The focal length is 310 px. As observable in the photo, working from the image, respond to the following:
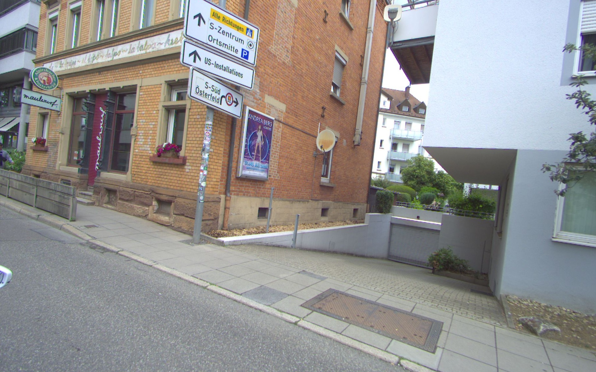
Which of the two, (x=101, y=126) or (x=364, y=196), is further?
(x=364, y=196)

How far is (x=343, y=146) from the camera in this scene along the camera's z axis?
46.5 ft

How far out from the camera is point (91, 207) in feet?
31.2

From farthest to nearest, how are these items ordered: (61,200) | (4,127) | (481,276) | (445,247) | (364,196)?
(4,127) → (364,196) → (445,247) → (481,276) → (61,200)

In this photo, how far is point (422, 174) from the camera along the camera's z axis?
3554 cm

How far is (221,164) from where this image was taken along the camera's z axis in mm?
7850

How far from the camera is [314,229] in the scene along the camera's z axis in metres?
10.8

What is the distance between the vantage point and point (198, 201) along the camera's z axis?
22.1 feet

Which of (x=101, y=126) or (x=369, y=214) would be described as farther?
(x=369, y=214)

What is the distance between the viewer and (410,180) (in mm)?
36781

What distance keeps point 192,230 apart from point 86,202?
15.5 ft

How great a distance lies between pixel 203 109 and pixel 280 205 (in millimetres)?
3968

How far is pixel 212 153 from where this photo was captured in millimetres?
7603

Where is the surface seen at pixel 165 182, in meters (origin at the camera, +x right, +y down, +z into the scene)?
(-3.60, -0.32, 8.22)

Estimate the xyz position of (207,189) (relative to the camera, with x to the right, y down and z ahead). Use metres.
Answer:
(-2.27, -0.12, 7.60)

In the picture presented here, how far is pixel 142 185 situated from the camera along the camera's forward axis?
8.70 metres

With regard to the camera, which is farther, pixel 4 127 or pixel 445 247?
pixel 4 127

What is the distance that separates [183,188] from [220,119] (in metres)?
1.95

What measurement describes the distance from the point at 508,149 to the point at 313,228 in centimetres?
681

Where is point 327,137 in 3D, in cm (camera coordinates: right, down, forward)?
(108, -206, 1157)

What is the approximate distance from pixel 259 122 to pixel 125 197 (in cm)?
450

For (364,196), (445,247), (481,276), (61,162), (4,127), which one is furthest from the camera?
(4,127)

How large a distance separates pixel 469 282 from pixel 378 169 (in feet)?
113
